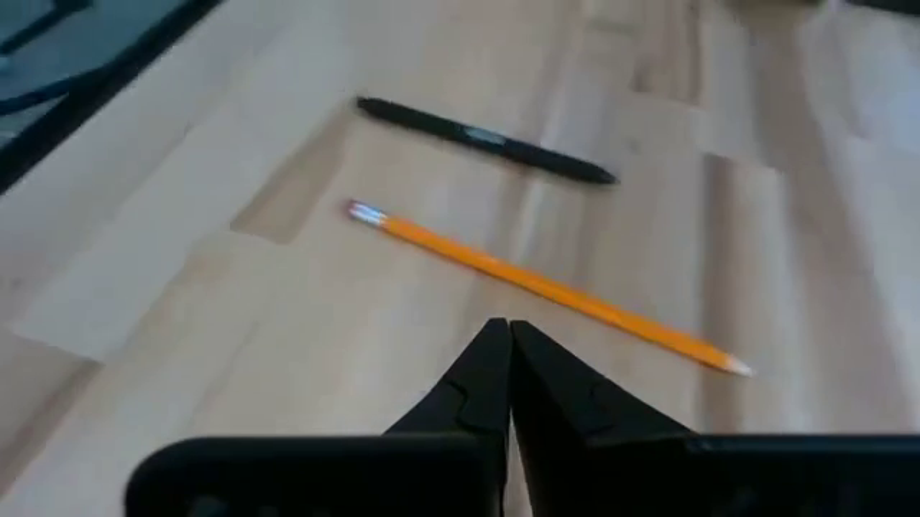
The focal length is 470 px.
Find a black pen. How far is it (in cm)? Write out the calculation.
Position in the image: (475, 137)
Edges: (358, 101), (616, 182)
Size in pixels = √((616 - 358)² + (182 - 101)²) = 270 px
Actual size ≈ 14.6 cm
Depth = focal length × actual size / size in pixels = 470 × 14.6 / 270 = 25.4 cm
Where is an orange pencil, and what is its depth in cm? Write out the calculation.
Position in the image: (407, 230)
Edges: (348, 207), (752, 372)
Size in pixels = √((752 - 348)² + (372 - 207)²) = 436 px
Actual size ≈ 19.2 cm
Depth = focal length × actual size / size in pixels = 470 × 19.2 / 436 = 20.7 cm
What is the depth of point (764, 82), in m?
0.303
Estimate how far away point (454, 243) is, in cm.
21.3
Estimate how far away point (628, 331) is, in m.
0.196
